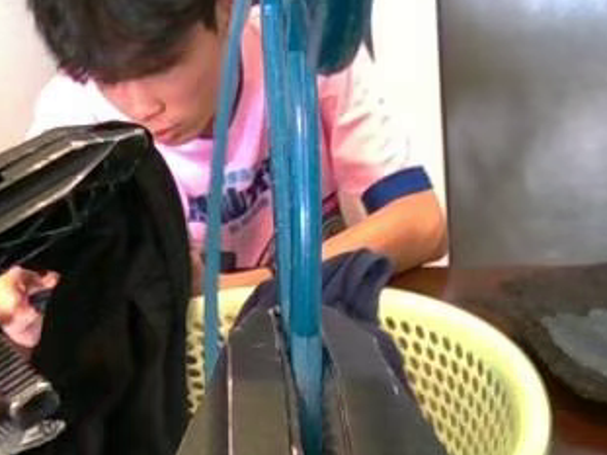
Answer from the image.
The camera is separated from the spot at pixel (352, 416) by 7.7 cm.
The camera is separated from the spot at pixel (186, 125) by 76.5 cm.
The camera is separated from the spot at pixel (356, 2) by 7.4 cm.
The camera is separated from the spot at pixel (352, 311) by 55.3 cm.
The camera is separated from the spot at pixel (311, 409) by 8.3 cm.
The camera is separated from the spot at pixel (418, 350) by 54.0 cm.
